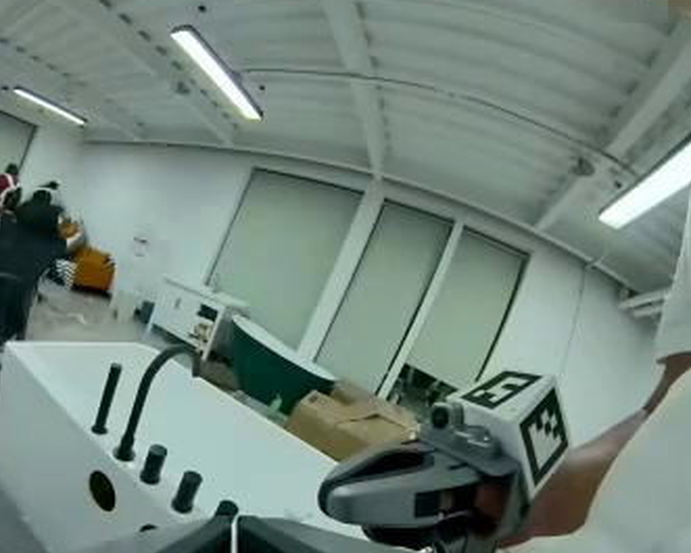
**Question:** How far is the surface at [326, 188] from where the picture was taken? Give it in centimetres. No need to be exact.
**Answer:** Somewhere near 397 centimetres.

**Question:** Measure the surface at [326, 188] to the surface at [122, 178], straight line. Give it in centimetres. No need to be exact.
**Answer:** I'd say 344 centimetres.

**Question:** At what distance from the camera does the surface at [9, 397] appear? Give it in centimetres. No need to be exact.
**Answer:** The camera is 59 centimetres from the surface at [9, 397].

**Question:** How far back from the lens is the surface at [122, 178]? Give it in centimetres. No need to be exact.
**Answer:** I'd estimate 448 centimetres.

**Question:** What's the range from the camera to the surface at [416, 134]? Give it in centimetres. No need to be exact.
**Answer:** Approximately 310 centimetres.

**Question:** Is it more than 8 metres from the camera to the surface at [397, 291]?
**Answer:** Nope.

